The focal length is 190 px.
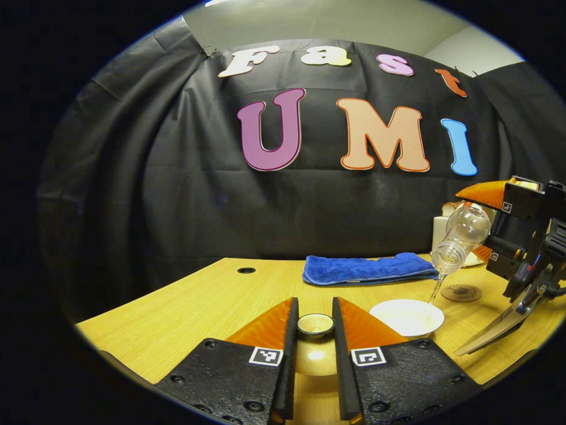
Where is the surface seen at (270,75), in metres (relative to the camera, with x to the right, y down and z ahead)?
(-0.090, -0.677, 0.633)

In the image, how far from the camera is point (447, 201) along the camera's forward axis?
508mm

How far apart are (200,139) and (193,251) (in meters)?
0.468

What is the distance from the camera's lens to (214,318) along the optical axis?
0.792ft

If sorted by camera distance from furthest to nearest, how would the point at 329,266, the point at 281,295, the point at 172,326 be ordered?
the point at 329,266 > the point at 281,295 > the point at 172,326

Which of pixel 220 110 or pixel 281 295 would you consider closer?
pixel 281 295

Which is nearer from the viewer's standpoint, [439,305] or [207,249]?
[439,305]

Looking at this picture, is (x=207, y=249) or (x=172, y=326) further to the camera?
(x=207, y=249)

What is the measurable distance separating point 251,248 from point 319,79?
81.0 centimetres

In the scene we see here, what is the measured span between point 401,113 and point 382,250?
598mm

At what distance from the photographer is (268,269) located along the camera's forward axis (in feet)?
1.761

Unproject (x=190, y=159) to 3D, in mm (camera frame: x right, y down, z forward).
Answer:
(-347, -216, 626)

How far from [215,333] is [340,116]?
29.57 inches

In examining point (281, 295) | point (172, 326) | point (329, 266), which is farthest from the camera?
point (329, 266)

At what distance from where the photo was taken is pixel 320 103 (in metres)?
0.600

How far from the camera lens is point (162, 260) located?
0.606 metres

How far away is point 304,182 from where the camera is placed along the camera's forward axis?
0.625 metres

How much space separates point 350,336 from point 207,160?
707 millimetres

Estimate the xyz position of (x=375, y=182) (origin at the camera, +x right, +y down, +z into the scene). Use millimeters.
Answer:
(303, -116, 575)

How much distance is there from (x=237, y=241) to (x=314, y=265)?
1.069 ft

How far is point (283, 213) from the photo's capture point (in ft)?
2.125

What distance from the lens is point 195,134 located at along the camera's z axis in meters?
0.617

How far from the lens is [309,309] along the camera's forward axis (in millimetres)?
282
